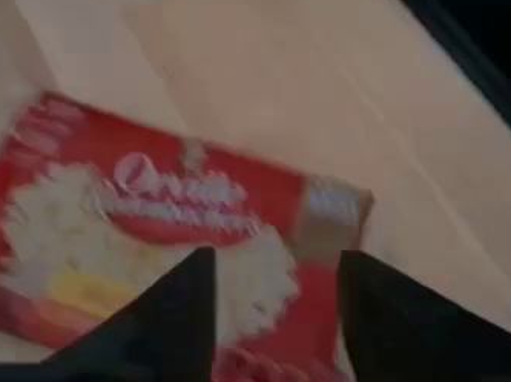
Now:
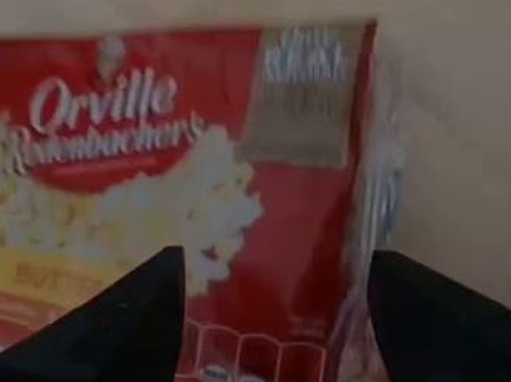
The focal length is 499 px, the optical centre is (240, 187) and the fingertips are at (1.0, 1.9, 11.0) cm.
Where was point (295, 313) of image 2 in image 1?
[317, 358]
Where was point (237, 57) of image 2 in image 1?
[289, 189]
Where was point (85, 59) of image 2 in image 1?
[171, 150]
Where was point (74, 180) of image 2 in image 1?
[149, 233]
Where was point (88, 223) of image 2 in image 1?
[157, 267]
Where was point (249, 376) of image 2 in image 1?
out of view
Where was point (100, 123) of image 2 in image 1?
[178, 199]
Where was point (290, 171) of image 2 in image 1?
[323, 270]
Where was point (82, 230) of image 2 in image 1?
[151, 272]
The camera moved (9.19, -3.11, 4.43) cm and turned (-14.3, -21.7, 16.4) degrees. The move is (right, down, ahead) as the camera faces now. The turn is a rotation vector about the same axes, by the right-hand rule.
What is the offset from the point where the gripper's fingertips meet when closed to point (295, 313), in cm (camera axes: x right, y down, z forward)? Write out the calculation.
Match in image 1: (317, 358)
Lens distortion: small
Corrected for the turn = (317, 358) rotated by (14.3, 21.7, -16.4) degrees = (557, 183)
Shift in x = 557 - 295 = 262 px
Pixels from centre = 557 - 240 = 317 px
Depth = (focal length * move right - pixels from centre * move ahead) / shift = (499 * 9.19 - 317 * 4.43) / 262 = (4585.81 - 1404.31) / 262 = 3181.5 / 262 = 12.1 cm
Right of the camera = (x - centre x) * depth / focal length = (295 - 240) * 12.1 / 499 = 1.3 cm
Down from the camera = (y - centre y) * depth / focal length = (313 - 187) * 12.1 / 499 = 3.1 cm
From the fingertips = (right, down, depth) - fingertips = (1.3, 3.1, 12.1) - (1.0, 1.9, 11.0) = (0.3, 1.2, 1.1) cm
Is that point where the fingertips would close? maybe
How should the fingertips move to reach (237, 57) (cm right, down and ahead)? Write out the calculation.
Match in image 1: (289, 189)
Lens distortion: small
Corrected for the turn = (289, 189) rotated by (14.3, 21.7, -16.4) degrees = (480, 8)
Shift in x = 480 - 237 = 243 px
Pixels from centre = 480 - 240 = 240 px
Depth = (focal length * move right - pixels from centre * move ahead) / shift = (499 * 9.19 - 240 * 4.43) / 243 = (4585.81 - 1063.2) / 243 = 3522.61 / 243 = 14.5 cm
Right of the camera = (x - centre x) * depth / focal length = (237 - 240) * 14.5 / 499 = -0.1 cm
Down from the camera = (y - centre y) * depth / focal length = (57 - 187) * 14.5 / 499 = -3.8 cm
From the fingertips = (right, down, depth) - fingertips = (-0.1, -3.8, 14.5) - (1.0, 1.9, 11.0) = (-1.1, -5.7, 3.5) cm
Is that point where the fingertips would close? no
